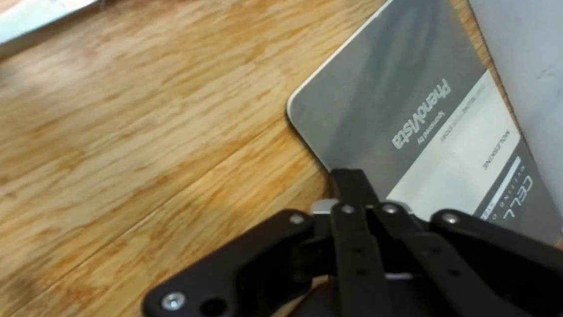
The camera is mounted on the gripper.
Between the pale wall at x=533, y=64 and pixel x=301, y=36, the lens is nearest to pixel x=301, y=36.
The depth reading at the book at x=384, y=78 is 19 centimeters.
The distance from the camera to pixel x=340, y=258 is 9 centimeters.
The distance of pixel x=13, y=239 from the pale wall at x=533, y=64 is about 28 centimeters.
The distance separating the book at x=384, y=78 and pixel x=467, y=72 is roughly 7 centimeters.
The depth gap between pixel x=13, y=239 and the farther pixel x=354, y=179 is 4 centimeters.
